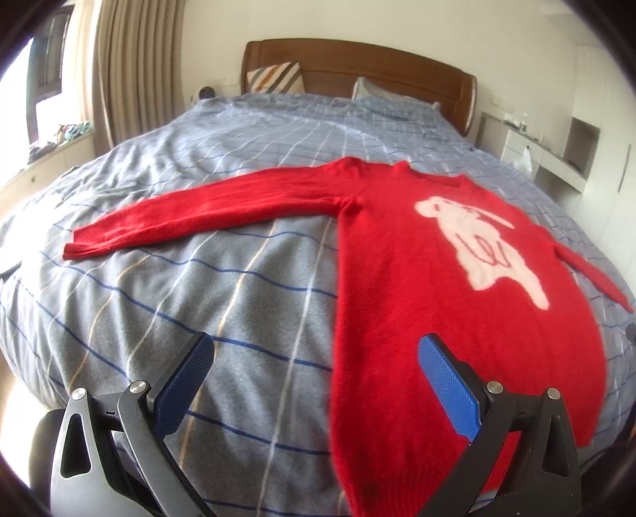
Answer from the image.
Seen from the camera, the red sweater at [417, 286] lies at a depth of 0.173 meters.
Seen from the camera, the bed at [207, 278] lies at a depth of 0.161 meters.
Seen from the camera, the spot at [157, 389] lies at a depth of 0.061 meters.
